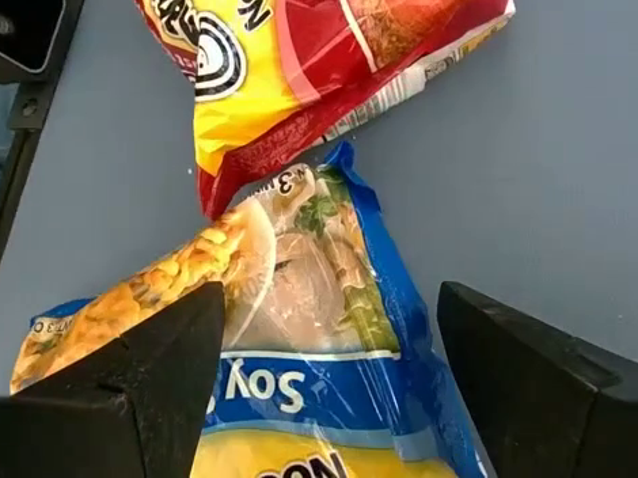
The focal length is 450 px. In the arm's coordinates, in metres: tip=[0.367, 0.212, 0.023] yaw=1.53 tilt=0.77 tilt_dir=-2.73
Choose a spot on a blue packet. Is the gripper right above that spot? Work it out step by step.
Blue packet: pixel (316, 315)
Going straight down, the gripper lands at: (345, 308)
Error right in the picture ~ -0.005 m
Error up in the picture ~ -0.002 m
Picture right, in the arm's axes = (cos(yaw), sin(yaw)) = (cos(1.53), sin(1.53)) = (0.041, 0.999)
Picture up, in the arm's axes = (-sin(yaw), cos(yaw)) = (-0.999, 0.041)
Move = error right * picture right + error up * picture up = -0.005 * (0.041, 0.999) + (-0.002) * (-0.999, 0.041) = (0.002, -0.005) m
Target = tip + move = (0.367, 0.212) + (0.002, -0.005) = (0.369, 0.207) m
Length of the move = sqrt(0.002**2 + (-0.005)**2) = 0.005 m
Lined up (within 0.02 m)? 0.005 < 0.02, so yes
